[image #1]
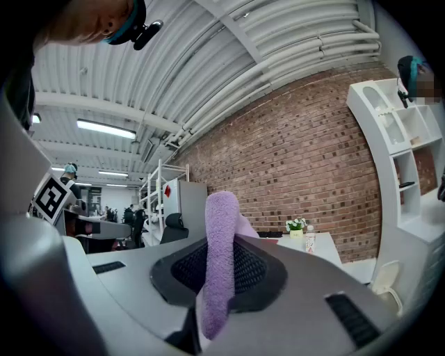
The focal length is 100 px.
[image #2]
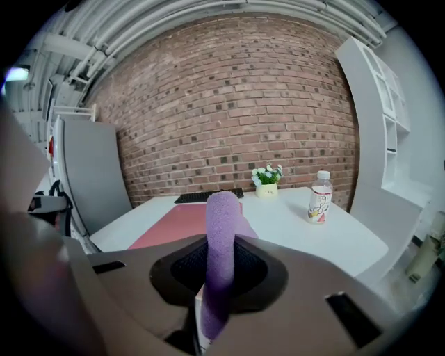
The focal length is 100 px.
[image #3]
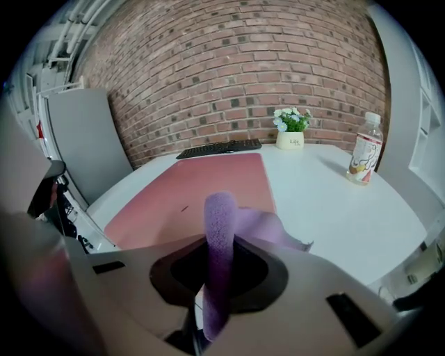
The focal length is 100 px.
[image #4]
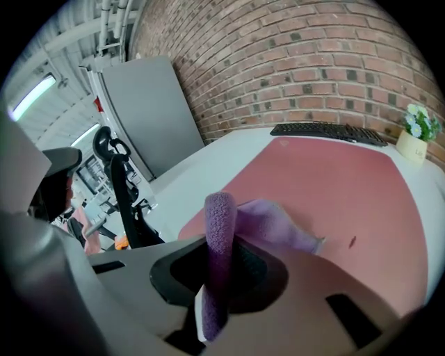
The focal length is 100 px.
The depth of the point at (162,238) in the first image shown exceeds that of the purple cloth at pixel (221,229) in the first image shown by 974 mm.
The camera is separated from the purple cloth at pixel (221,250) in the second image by 85 mm.
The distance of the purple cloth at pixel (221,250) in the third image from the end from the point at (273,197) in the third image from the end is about 543 mm.
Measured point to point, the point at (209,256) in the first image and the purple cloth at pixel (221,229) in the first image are 30 mm apart.
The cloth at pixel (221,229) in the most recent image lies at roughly 88 mm from the camera.
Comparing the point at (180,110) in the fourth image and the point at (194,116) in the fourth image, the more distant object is the point at (194,116) in the fourth image.
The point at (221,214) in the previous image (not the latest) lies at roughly 92 mm from the camera.
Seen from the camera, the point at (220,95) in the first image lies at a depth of 1164 mm.
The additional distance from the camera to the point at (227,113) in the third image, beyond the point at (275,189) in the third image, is 288 mm.
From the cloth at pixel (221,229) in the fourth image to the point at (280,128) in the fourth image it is 450 mm.
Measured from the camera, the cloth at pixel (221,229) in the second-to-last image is 89 mm away.
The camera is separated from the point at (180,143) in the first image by 2102 mm.
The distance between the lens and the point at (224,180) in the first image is 1559 mm.
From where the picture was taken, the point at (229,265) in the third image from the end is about 82 mm away.
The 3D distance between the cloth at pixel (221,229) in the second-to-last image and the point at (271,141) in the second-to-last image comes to 587 mm.
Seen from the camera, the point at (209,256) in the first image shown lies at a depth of 84 mm.
